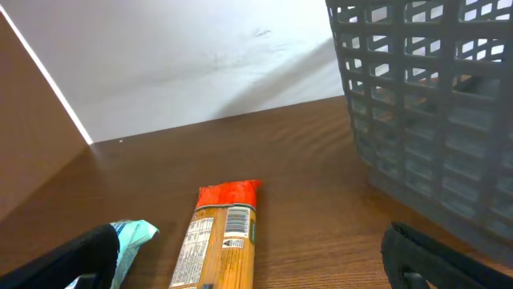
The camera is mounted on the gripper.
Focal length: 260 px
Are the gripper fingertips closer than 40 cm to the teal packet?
yep
